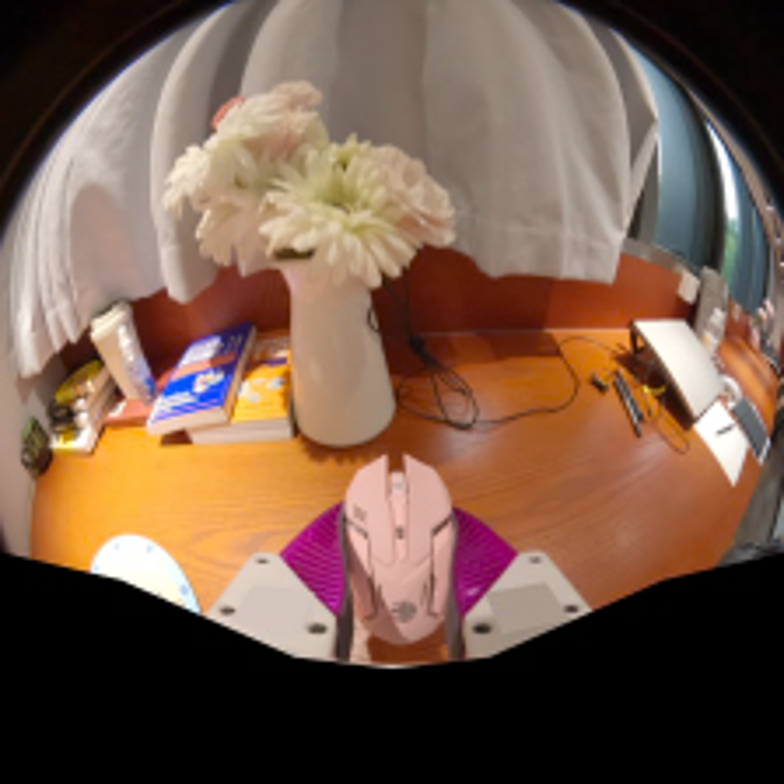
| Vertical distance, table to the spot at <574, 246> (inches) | 8.4 |
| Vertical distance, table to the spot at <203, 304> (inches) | 4.5 |
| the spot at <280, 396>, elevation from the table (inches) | 1.5 |
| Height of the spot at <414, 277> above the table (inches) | 4.4 |
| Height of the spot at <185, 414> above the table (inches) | 2.1 |
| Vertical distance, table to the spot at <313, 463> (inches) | 0.0 |
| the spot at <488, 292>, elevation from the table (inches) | 3.2 |
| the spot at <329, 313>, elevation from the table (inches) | 6.2 |
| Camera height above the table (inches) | 11.1 |
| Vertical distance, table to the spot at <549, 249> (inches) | 8.1 |
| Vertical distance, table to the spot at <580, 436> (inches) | 0.0 |
